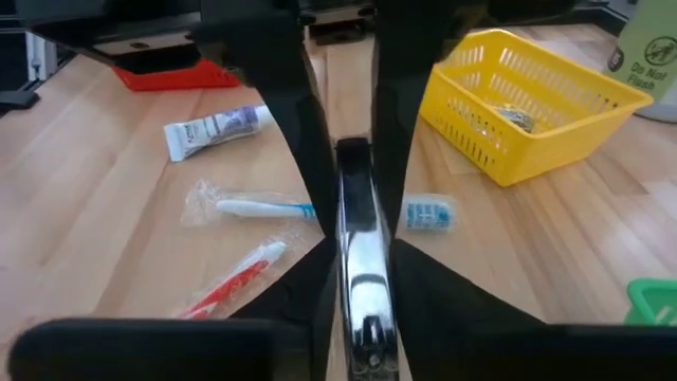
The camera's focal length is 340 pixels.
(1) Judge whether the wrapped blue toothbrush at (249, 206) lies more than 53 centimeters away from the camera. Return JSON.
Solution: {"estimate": false}
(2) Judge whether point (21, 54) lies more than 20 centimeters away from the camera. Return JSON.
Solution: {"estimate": true}
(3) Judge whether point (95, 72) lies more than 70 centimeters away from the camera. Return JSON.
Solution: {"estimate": false}
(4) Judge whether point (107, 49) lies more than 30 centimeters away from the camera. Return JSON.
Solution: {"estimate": false}
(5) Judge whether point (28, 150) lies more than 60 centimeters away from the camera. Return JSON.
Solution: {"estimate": false}
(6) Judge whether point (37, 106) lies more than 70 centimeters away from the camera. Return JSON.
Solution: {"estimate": false}
